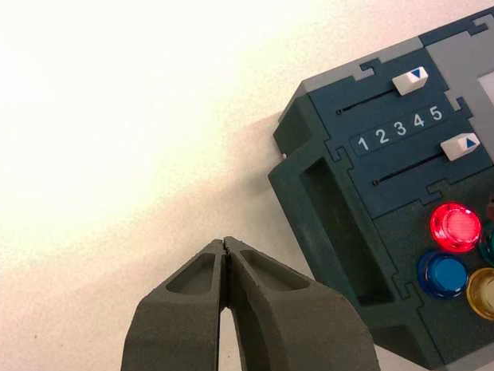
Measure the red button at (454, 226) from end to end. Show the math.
Real size ≈ 3.2 cm
Edges: (441, 248), (467, 207)
Size in the image = √((467 − 441)² + (248 − 207)²) = 49 px
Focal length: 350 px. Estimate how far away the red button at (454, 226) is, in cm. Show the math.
Depth = focal length × real size / size in the image = 350 × 3.2 / 49 = 22.9 cm
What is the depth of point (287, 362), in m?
0.069
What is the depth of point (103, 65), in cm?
34.2
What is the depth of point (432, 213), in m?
0.232
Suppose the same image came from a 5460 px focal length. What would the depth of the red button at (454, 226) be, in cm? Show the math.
Depth = focal length × real size / size in the image = 5460 × 3.2 / 49 = 356.6 cm
